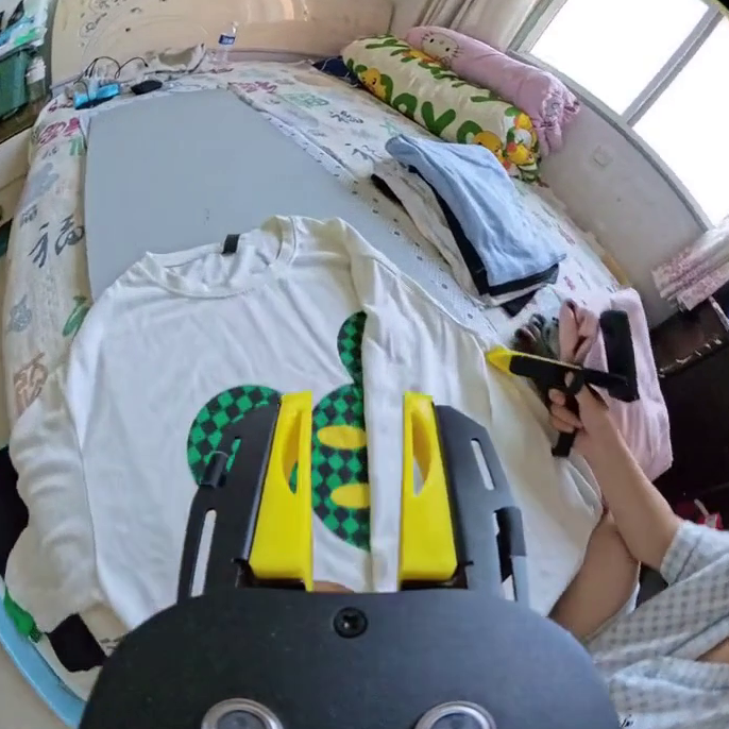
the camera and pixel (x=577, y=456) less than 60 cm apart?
yep
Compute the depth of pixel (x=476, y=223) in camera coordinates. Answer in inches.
19.6
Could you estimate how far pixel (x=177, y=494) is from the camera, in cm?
22.2
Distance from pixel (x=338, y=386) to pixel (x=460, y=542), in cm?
26.9
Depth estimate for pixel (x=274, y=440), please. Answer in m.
0.091
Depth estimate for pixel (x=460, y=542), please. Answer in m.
0.063
